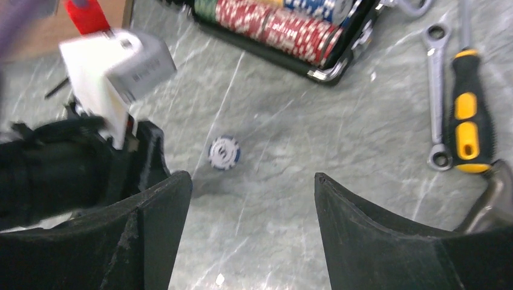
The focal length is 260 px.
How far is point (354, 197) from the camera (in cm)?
10.2
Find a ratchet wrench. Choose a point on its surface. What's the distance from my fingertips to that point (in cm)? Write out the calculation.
Where the fingertips would meet: at (251, 176), depth ≈ 14.9 cm
Ratchet wrench: at (437, 33), depth ≈ 24.6 cm
Ahead = object depth - fingertip depth = 24.6 - 14.9 = 9.7 cm
Right of the fingertips ≈ 17.2 cm
Down from the fingertips ≈ -12.3 cm
Total distance = √(ahead² + right² + down²) = √(9.7² + 17.2² + (-12.3)²) = 23.3 cm
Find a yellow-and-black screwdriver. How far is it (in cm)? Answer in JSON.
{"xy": [470, 130], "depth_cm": 20.0}
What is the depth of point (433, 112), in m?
0.235
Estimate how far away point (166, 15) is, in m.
0.385
